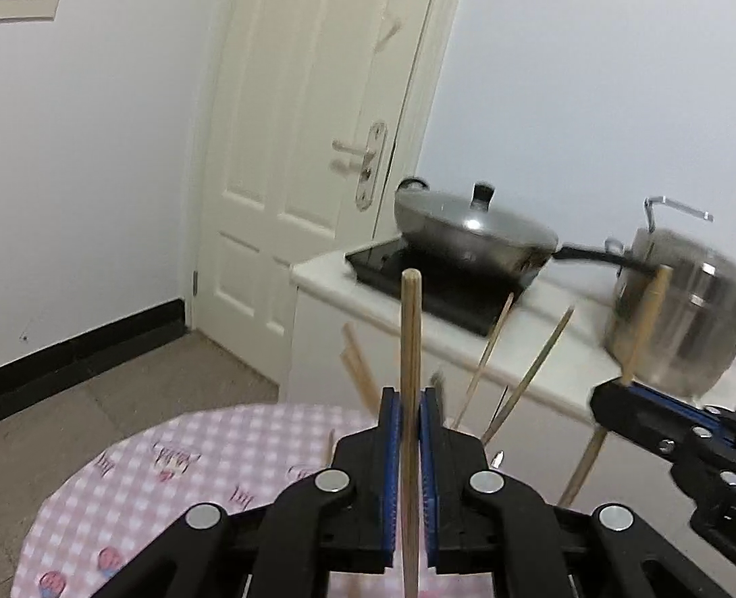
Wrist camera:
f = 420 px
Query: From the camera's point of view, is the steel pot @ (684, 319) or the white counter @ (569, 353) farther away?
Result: It would be the white counter.
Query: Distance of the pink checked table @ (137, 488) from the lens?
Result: 13.3 inches.
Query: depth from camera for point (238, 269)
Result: Somewhere near 60.8 inches.
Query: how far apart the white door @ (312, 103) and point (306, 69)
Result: That's roughly 4.6 inches.
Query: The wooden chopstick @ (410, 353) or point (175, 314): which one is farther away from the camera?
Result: It would be point (175, 314).
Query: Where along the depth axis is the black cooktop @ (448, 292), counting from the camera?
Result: It's about 25.9 inches away.
